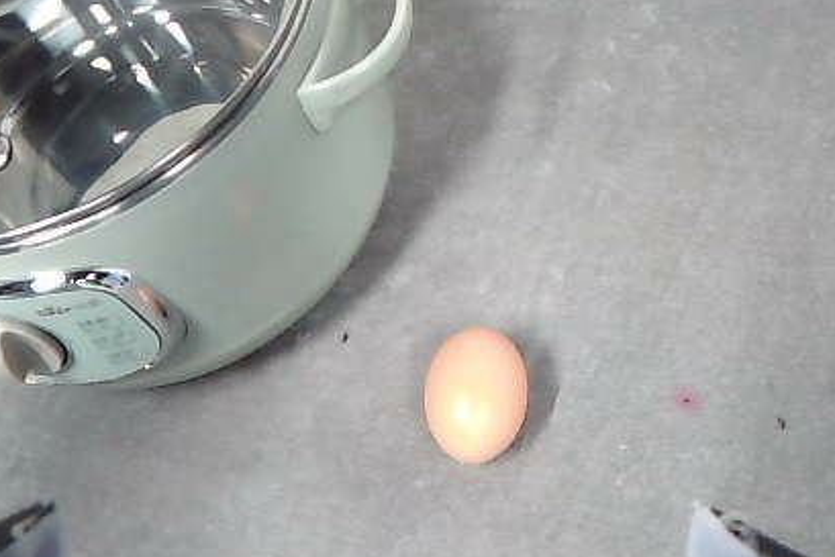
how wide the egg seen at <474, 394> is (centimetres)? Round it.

Around 4 cm across.

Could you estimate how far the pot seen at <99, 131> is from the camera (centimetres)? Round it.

Roughly 48 cm from the viewpoint.

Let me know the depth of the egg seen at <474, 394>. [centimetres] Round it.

I'd say 37 cm.

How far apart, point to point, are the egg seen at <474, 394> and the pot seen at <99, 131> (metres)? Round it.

It's about 0.26 m.

